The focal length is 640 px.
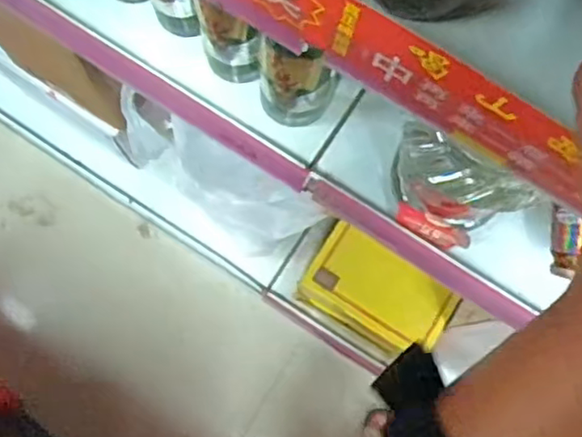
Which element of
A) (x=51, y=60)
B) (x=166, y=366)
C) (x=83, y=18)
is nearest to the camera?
(x=83, y=18)

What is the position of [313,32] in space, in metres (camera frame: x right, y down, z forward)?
(0.011, -0.088, 0.303)

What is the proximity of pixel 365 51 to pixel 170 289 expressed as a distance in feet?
3.192

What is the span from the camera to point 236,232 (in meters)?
1.002

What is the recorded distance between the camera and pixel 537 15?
0.997 ft

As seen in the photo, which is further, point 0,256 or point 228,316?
point 228,316

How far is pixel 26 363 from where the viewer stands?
3.574 feet

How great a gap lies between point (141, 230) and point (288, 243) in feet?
0.977

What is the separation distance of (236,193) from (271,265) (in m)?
0.181

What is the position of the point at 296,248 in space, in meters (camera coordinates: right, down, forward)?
(0.009, 0.049, 1.060)

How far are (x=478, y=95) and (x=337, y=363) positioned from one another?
3.023ft

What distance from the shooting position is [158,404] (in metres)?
1.183

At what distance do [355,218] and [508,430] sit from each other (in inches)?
16.45

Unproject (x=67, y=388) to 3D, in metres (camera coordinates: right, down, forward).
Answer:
(-0.395, 0.300, 1.115)

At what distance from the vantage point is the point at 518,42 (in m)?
0.300

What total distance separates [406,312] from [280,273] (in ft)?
1.034

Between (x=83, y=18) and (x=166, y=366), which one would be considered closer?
(x=83, y=18)

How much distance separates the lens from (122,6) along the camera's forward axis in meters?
0.600

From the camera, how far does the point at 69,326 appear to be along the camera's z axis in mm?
1124

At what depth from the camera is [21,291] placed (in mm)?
1096

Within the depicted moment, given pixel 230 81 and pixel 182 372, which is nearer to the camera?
pixel 230 81

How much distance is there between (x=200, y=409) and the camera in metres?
1.213

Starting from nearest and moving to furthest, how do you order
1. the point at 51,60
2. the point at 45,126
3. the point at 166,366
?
the point at 51,60 < the point at 45,126 < the point at 166,366
